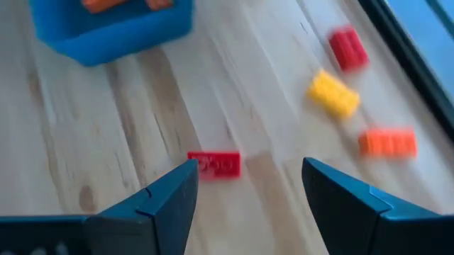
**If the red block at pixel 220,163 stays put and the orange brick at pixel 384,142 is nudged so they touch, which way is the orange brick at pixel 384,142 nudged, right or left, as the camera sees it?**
Left.

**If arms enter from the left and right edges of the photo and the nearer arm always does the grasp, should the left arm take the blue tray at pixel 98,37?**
Yes.

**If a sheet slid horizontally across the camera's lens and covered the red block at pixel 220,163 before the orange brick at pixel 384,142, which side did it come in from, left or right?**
Left.

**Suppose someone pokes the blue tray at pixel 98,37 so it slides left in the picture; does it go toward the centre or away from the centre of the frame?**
Away from the centre.

